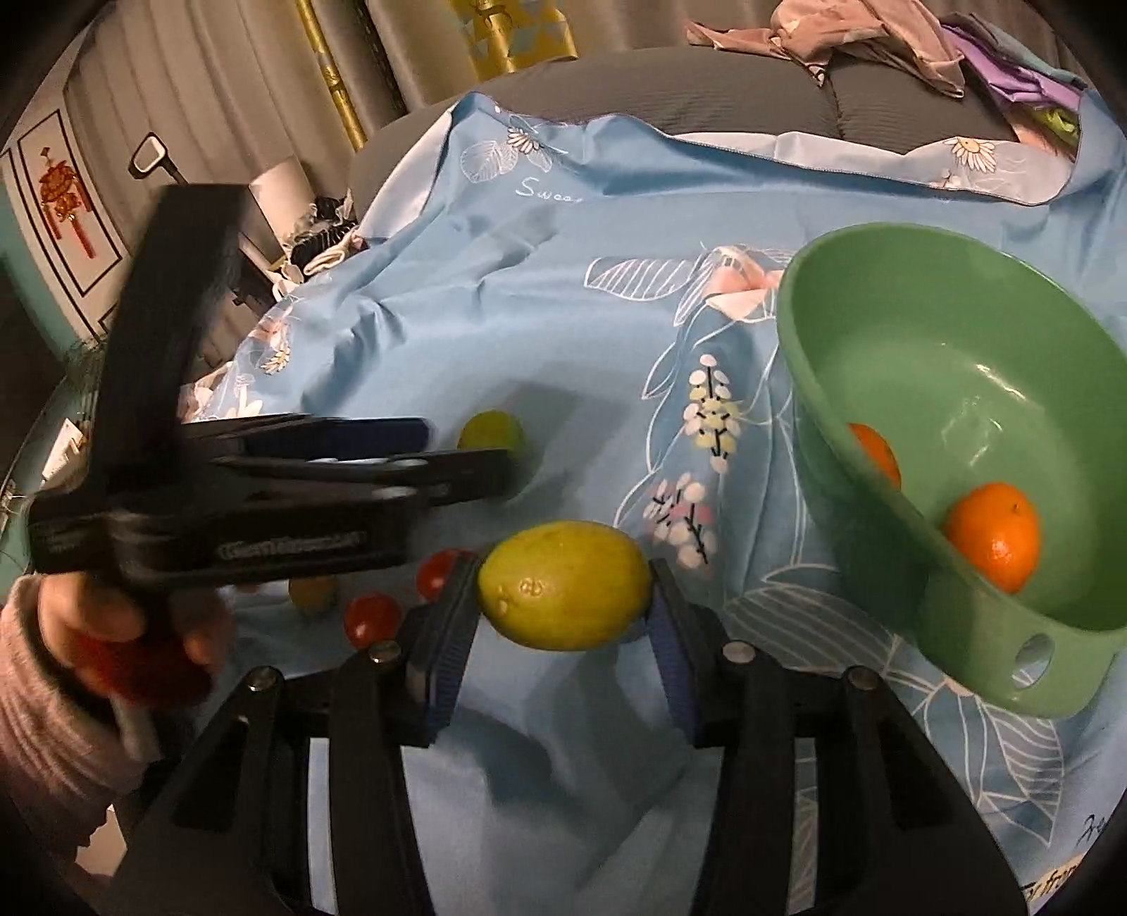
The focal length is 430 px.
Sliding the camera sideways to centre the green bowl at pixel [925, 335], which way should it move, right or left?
right

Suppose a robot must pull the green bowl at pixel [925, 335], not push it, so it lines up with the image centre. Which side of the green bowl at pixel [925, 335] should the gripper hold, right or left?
left

